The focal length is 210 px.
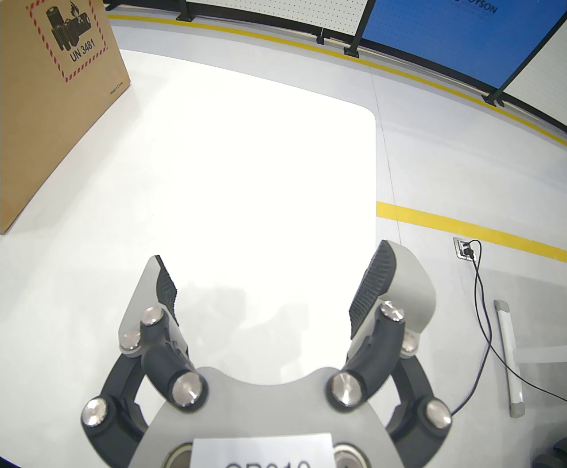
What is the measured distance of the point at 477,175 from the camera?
1308 millimetres

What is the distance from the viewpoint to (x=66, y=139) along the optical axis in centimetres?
27.0

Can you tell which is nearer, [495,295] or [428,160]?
[495,295]

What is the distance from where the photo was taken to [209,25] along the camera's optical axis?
5.381 ft

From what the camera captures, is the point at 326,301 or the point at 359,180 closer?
the point at 326,301

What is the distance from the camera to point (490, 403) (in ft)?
2.383

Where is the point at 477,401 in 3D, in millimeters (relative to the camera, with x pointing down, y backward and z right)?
(580, -726, 778)

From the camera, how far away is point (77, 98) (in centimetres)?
26.4

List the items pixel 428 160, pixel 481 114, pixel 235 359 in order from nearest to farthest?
pixel 235 359
pixel 428 160
pixel 481 114

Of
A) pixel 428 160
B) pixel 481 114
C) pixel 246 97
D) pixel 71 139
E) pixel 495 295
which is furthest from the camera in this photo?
pixel 481 114

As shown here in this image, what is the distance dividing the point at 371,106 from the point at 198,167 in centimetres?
166.6

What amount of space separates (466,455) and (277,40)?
8.796ft

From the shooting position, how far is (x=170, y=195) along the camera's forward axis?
271 millimetres

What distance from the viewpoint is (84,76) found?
0.262m

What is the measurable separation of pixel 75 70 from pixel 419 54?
255.0cm

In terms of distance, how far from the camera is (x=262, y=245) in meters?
0.257

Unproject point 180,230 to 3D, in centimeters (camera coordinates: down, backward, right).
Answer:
(-1.3, -25.4, -10.6)

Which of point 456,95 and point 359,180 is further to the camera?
point 456,95

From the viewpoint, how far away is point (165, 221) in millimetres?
256

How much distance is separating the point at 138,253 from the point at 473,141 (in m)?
2.213

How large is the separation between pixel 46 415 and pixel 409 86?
2.471 meters

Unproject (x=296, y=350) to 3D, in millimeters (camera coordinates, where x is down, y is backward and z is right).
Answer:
(108, -217, 26)

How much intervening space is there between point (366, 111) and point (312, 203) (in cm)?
26.2
